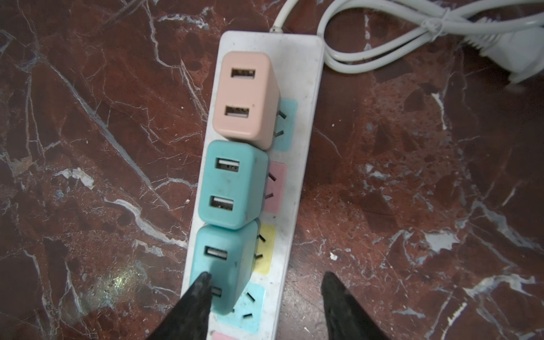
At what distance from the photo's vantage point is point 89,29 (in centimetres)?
20.7

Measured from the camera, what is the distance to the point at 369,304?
6.03 inches

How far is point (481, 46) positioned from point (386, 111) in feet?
0.219

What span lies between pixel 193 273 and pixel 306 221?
0.096 metres

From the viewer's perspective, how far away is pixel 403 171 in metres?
0.148

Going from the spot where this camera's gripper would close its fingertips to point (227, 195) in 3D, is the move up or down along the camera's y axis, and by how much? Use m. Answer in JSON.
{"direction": "up", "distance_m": 0.039}

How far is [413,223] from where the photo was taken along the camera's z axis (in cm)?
14.7

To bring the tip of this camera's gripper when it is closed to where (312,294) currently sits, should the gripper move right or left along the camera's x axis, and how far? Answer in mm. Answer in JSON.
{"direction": "right", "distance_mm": 42}

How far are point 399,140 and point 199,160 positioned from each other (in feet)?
0.559

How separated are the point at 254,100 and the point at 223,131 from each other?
0.068 ft

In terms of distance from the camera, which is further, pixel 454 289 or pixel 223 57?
pixel 454 289

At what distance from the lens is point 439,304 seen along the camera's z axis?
5.66 inches

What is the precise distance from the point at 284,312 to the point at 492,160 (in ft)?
0.629

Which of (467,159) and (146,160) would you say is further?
(146,160)

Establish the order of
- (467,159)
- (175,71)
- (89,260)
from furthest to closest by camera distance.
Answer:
(89,260) → (175,71) → (467,159)

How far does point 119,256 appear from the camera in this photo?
0.200m

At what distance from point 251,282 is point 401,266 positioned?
0.381 ft

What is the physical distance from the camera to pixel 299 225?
0.164 m

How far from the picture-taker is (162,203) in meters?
0.190

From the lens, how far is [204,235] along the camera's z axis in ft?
0.324

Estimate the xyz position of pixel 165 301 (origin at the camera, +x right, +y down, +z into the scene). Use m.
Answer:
(-0.098, 0.120, 0.189)

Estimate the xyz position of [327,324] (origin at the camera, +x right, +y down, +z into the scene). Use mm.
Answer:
(29, 65, 88)

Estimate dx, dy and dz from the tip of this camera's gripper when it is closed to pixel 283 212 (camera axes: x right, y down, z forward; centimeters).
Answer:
(1.4, -2.3, 4.2)

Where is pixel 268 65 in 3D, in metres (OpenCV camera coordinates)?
(0.002, -0.048, 0.093)

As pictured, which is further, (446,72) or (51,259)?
(51,259)

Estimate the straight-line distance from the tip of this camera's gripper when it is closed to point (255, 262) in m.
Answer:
0.047

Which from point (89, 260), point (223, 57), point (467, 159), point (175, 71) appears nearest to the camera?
point (223, 57)
